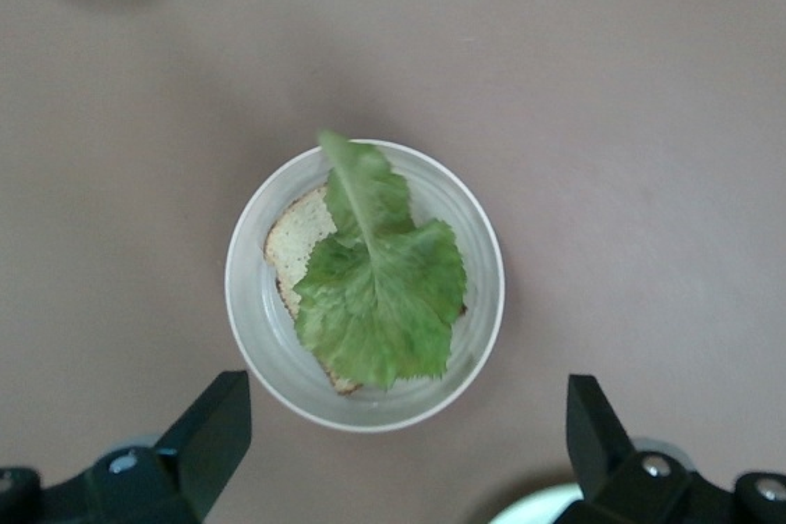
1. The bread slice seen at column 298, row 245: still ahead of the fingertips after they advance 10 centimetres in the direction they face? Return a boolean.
true
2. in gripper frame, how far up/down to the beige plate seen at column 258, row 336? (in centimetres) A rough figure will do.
down: 7 centimetres
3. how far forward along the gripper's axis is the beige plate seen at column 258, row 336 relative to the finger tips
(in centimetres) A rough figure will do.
22 centimetres
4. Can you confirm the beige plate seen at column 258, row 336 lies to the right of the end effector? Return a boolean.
false
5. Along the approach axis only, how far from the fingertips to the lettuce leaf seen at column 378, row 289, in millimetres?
164 millimetres
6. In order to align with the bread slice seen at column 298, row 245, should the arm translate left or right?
left
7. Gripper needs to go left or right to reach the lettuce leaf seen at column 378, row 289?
left
